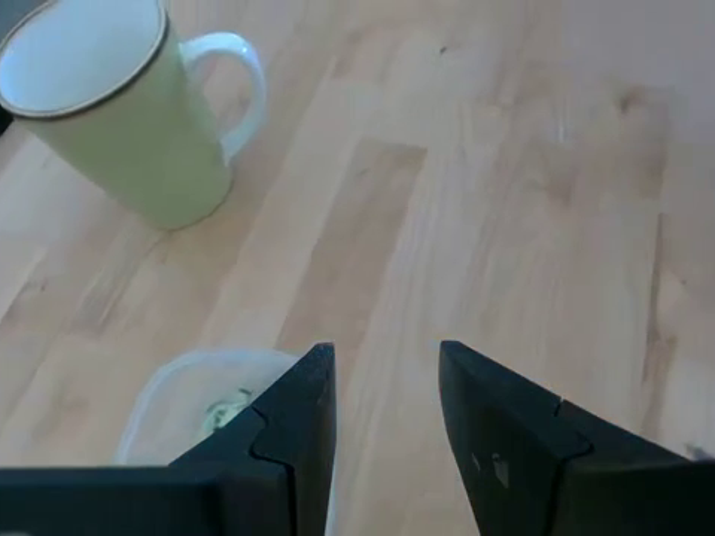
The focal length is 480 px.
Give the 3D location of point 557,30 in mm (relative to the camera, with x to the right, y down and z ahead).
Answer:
(144, -172, 353)

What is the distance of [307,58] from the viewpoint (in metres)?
0.378

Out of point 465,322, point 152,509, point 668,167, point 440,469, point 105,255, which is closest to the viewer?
point 152,509

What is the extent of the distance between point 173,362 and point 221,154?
0.131 meters

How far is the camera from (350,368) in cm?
26.1

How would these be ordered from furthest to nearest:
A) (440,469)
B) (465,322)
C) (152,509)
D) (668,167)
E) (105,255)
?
1. (105,255)
2. (668,167)
3. (465,322)
4. (440,469)
5. (152,509)

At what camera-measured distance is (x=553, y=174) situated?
0.298 m

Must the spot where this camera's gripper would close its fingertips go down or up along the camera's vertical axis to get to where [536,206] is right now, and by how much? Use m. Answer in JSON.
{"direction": "up", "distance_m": 0.057}

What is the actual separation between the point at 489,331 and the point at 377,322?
0.198ft

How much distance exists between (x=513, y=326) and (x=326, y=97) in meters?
0.212

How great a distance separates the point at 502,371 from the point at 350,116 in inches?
11.27

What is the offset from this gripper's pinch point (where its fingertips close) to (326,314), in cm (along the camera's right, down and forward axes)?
(-2.4, 0.7, 16.7)

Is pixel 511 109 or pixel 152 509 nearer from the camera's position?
pixel 152 509

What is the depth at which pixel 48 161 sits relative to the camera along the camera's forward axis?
36.9cm

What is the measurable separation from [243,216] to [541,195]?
187 mm

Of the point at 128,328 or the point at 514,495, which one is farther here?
the point at 128,328

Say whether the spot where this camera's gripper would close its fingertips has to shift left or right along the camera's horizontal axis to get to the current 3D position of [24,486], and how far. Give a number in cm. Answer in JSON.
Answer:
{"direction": "left", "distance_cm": 3.0}

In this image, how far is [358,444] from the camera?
0.795 ft

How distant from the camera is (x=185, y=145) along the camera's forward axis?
10.40 inches

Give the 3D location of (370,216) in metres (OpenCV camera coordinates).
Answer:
(0.008, -0.032, 0.304)

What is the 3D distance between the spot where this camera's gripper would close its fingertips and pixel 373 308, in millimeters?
165

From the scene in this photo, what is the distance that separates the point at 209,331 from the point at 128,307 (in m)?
0.059

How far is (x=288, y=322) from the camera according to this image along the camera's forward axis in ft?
0.913

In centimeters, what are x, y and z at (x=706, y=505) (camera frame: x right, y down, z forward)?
(2.8, 1.9, 3.9)

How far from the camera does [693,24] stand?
1.107ft

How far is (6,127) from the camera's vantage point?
394 millimetres

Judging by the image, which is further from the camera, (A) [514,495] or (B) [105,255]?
(B) [105,255]
